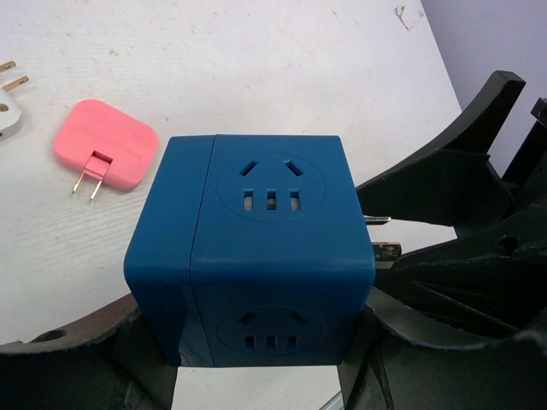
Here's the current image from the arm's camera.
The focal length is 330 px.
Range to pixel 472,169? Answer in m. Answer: In this image, the depth of pixel 472,169 is roughly 0.201 m.
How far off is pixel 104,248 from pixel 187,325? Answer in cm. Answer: The vector from pixel 187,325 to pixel 104,248 has a length of 19.0 cm.
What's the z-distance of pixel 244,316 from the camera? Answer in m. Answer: The distance between the lens and pixel 244,316 is 0.092 m.
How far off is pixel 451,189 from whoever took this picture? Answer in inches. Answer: The camera is separated from pixel 451,189 by 8.3 in.
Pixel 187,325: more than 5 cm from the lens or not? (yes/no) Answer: yes
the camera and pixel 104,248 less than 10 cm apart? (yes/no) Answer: no
